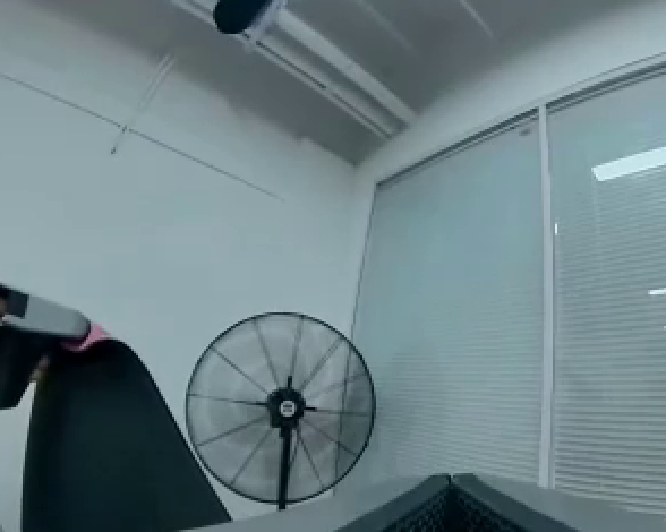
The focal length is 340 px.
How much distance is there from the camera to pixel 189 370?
150.8 cm

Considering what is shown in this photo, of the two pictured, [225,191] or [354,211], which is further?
[354,211]

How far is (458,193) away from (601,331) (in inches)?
34.94

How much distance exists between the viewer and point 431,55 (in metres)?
2.06

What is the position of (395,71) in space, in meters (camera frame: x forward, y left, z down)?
(2.342, -0.367, -1.413)

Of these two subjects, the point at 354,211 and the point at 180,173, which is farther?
the point at 354,211

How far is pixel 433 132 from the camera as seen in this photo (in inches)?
68.49

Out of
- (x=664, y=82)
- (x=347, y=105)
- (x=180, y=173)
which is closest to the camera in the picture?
(x=664, y=82)

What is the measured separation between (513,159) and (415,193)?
1.821 ft

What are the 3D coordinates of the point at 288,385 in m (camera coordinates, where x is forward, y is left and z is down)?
(1.416, 0.198, 0.486)

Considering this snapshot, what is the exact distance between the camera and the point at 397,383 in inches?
53.45

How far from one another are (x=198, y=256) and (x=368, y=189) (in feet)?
3.30

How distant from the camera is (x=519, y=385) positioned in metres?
0.90

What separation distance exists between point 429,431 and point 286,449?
1.926ft

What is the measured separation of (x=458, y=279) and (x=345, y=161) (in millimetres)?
1276

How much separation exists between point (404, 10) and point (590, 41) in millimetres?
1326

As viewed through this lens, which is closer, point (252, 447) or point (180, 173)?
point (252, 447)

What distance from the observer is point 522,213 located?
111.1cm

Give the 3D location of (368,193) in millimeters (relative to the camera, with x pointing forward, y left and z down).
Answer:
(2054, -195, -430)

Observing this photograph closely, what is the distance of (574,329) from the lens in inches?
31.65

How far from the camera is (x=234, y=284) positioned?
169.9cm

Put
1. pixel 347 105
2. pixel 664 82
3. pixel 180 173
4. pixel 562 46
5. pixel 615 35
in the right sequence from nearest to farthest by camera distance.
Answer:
pixel 664 82
pixel 615 35
pixel 562 46
pixel 180 173
pixel 347 105

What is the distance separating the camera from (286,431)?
1.34 m
